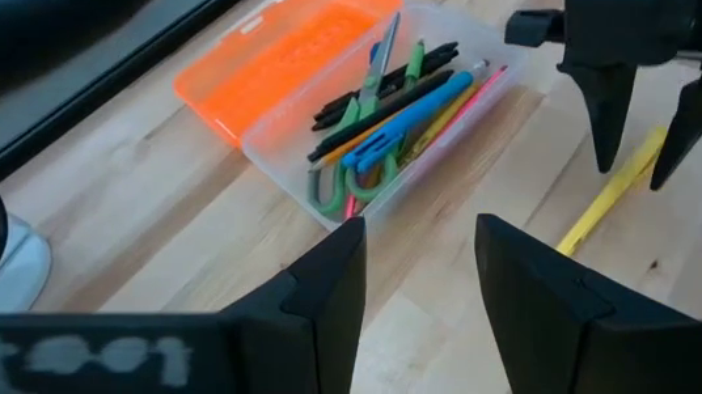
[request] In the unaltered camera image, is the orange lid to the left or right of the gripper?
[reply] left
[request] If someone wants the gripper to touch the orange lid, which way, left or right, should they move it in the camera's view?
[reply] left
